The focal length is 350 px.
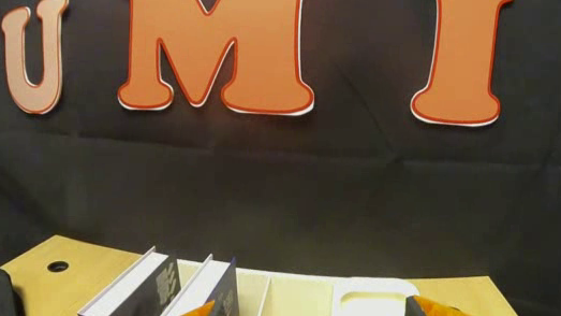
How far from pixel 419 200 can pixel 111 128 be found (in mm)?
619

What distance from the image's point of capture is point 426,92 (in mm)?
511

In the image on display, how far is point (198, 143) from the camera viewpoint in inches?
24.13

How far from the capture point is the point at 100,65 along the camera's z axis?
60.1cm

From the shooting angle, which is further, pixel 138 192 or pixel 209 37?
pixel 138 192

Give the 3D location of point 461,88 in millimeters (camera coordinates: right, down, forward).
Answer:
(295, -131, 498)

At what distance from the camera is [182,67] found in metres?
0.566

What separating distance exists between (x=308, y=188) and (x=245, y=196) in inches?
4.71

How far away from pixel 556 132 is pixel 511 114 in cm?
11.7

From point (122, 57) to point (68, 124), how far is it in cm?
22.7

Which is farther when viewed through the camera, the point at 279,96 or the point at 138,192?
the point at 138,192

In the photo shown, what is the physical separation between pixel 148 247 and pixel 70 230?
248mm

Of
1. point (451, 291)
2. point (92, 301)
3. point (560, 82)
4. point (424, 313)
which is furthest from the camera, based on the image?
point (451, 291)

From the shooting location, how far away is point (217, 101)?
22.79 inches

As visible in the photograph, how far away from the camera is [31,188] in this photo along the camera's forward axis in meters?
0.739

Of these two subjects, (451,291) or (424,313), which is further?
(451,291)

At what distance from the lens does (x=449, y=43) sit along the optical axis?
0.480 m

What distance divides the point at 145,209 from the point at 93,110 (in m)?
0.261

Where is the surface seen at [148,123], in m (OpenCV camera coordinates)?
(-0.252, -0.075, 0.620)

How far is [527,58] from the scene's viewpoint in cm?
46.4

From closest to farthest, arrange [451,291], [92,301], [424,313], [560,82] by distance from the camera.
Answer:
[424,313] → [92,301] → [560,82] → [451,291]

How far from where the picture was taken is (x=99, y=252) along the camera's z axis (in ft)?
2.451

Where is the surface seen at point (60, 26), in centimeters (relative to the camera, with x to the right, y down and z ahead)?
(-48.8, -32.6, 59.1)
